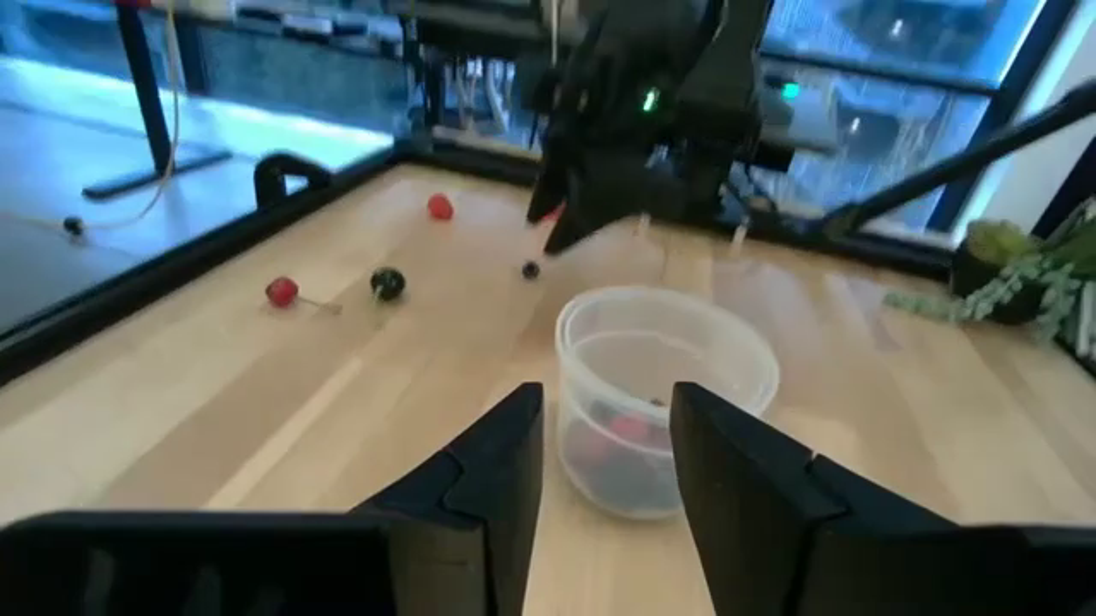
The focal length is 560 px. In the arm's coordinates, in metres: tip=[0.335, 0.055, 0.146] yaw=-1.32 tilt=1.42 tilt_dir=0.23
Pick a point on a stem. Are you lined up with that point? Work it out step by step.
Stem: at (334, 308)
Spot straight below the gripper: below the picture
Offset right in the picture ≈ -0.148 m
Offset up in the picture ≈ 0.262 m
Picture right, in the arm's axes = (cos(yaw), sin(yaw)) = (cos(-1.32), sin(-1.32)) = (0.248, -0.969)
Picture up, in the arm's axes = (-sin(yaw), cos(yaw)) = (0.969, 0.248)
Move = offset right · picture right + offset up · picture up = -0.148 · (0.248, -0.969) + 0.262 · (0.969, 0.248) = (0.217, 0.208) m
Goal = tip + move = (0.335, 0.055) + (0.217, 0.208) = (0.552, 0.263) m
Length of the move = √(0.217² + 0.208²) = 0.301 m
Lined up (within 0.02 m)? 0.301 ≥ 0.02, so no
